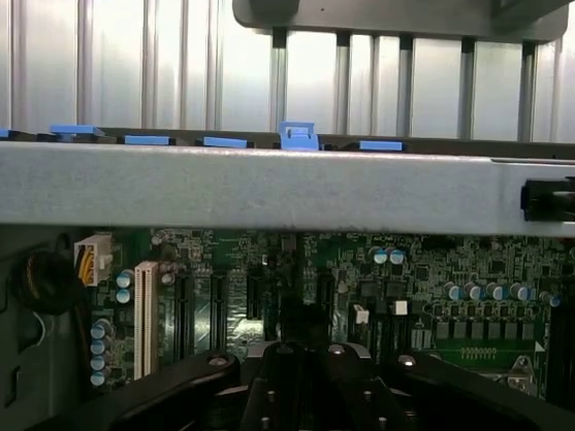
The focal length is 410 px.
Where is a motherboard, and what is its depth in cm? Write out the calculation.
Position in the image: (471, 301)
Edges: (92, 309), (550, 316)
Span in the image = √((550 - 92)² + (316 - 309)²) = 458 px
Physical span ≈ 27.3 cm
Distance from the camera = focal length · physical span / span in the image = 410 · 27.3 / 458 = 24.4 cm
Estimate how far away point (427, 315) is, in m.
0.240
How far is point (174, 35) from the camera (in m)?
0.245
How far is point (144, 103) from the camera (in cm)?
24.5
